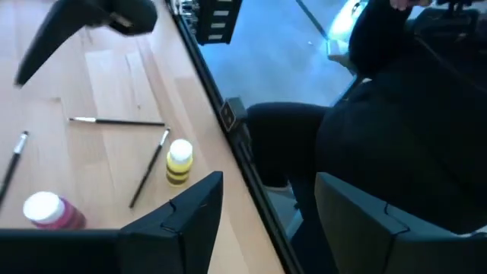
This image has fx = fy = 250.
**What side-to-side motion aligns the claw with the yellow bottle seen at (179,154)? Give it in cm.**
Left by 9.1 cm.

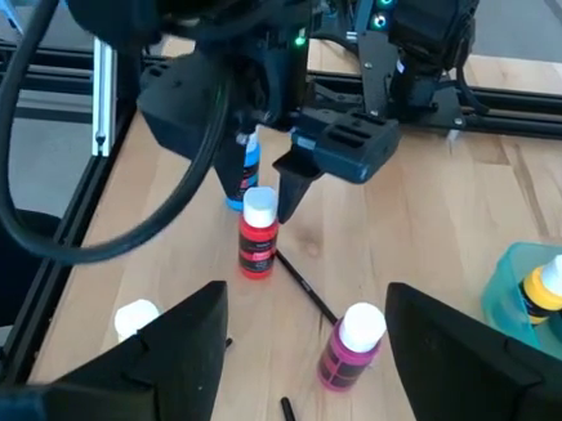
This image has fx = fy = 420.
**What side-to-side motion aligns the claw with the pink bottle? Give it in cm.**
Right by 4.2 cm.

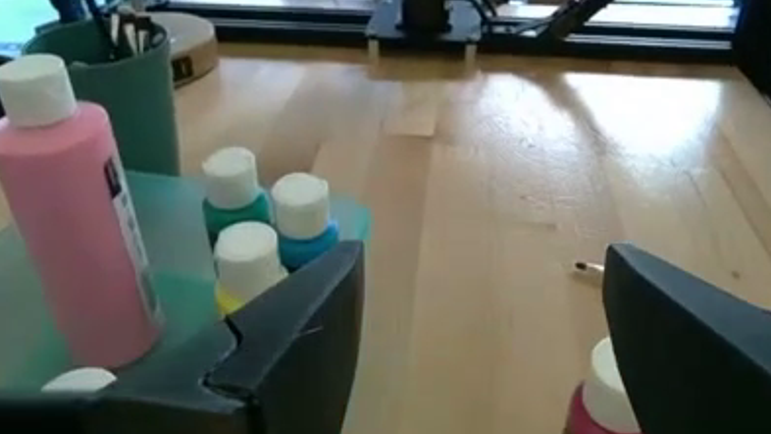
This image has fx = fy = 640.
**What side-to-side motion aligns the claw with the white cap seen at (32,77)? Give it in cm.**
Left by 17.1 cm.

